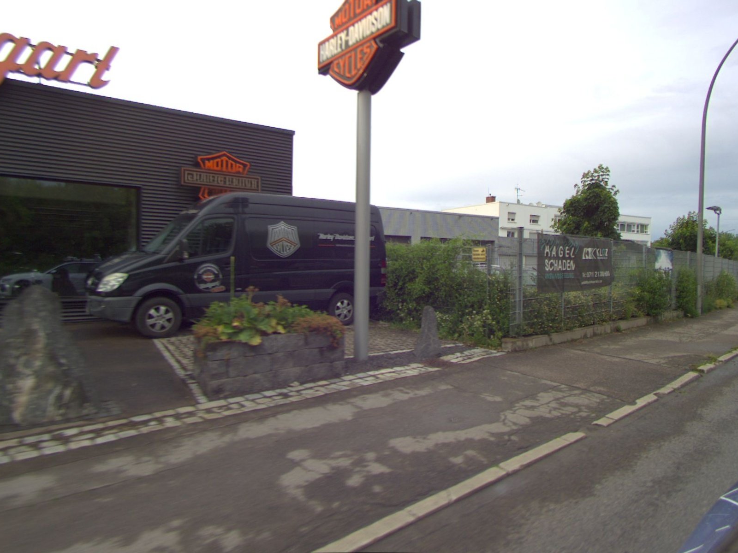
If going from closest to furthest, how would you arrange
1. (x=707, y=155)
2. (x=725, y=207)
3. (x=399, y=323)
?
1. (x=399, y=323)
2. (x=707, y=155)
3. (x=725, y=207)

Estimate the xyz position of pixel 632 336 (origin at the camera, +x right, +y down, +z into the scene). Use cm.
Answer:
(570, 125, 996)

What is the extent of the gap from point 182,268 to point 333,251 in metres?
3.02

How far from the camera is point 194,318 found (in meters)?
5.33

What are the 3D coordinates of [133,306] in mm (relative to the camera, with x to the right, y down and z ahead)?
(-4038, 491, 7818)

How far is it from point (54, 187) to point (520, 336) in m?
11.0

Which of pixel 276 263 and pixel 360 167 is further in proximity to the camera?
pixel 276 263

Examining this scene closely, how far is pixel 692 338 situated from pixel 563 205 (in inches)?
292

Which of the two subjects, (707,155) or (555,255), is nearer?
(555,255)

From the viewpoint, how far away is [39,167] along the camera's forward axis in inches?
334

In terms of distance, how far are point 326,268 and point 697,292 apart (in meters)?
12.8

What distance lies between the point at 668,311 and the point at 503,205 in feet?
169

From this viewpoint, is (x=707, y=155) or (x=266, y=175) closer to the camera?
(x=266, y=175)

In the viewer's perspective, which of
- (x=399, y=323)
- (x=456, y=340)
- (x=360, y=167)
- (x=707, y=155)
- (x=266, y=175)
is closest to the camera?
(x=360, y=167)

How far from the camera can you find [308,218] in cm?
925

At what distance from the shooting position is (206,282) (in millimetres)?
8069

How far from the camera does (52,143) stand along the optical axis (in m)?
8.62

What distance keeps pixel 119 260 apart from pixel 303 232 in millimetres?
3276

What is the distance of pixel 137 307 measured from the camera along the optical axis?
7801 millimetres

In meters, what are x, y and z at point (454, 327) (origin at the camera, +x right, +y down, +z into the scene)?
(1.67, 0.97, 9.03)

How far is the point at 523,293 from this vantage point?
8.10 metres

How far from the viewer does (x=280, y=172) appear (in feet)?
36.3

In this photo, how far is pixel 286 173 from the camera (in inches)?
439
